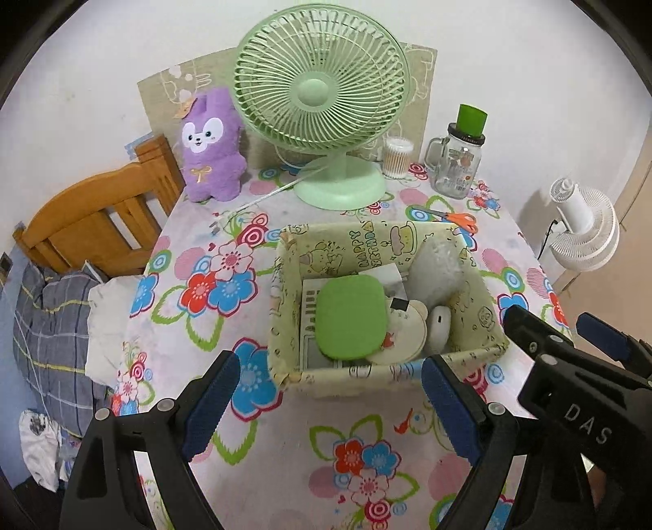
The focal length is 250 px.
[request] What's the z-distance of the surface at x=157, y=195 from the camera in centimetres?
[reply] 46.9 centimeters
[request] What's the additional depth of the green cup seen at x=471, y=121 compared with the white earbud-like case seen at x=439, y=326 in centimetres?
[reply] 6.8 centimeters
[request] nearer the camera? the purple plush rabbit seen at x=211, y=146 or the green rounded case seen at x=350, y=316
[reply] The green rounded case
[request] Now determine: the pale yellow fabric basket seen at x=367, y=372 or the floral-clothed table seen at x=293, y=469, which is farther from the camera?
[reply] The floral-clothed table
